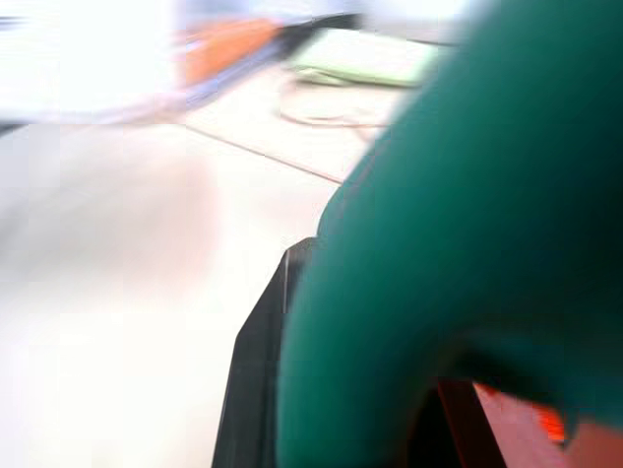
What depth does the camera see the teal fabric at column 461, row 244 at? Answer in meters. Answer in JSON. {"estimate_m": 0.052}
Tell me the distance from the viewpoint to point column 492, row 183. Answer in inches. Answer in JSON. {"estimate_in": 2.0}
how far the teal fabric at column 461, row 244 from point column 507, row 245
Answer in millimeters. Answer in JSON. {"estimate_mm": 6}
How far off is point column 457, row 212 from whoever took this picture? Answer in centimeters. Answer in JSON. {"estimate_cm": 5.2}
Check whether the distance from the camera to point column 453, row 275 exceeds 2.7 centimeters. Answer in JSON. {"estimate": true}
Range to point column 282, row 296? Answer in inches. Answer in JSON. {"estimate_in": 2.8}
